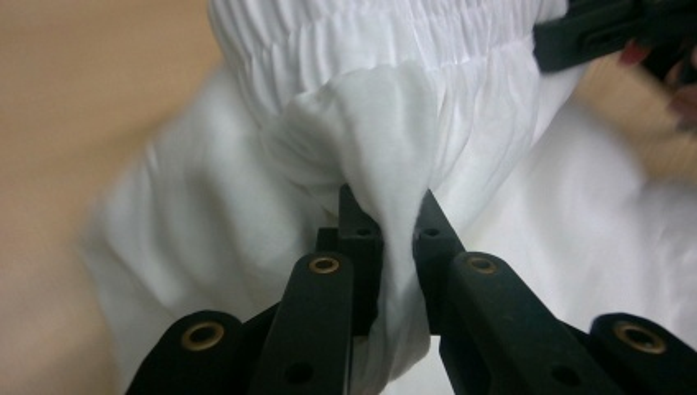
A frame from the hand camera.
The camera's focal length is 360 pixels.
Where in the image do you see the desk, and how far from the camera (in cm)?
Answer: (89, 124), 17 centimeters
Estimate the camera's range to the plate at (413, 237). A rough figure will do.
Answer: Can't see any plate.
If you measured straight from the spot at pixel (281, 94) to the spot at pixel (78, 20) with a ruler, what would you get? A rough figure will do.
Answer: 17 centimeters.
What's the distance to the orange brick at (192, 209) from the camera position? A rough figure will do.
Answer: Can't see any orange brick.
